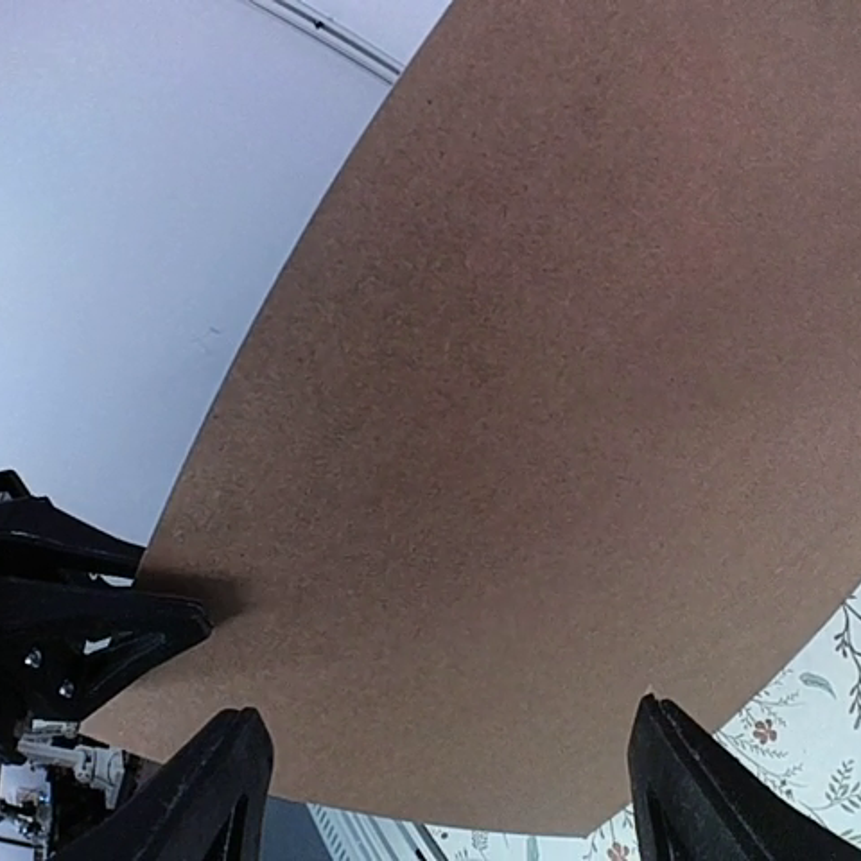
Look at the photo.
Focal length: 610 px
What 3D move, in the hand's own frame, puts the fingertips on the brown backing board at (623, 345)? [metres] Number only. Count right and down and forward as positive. (+0.051, -0.037, +0.098)
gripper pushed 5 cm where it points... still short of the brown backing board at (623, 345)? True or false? True
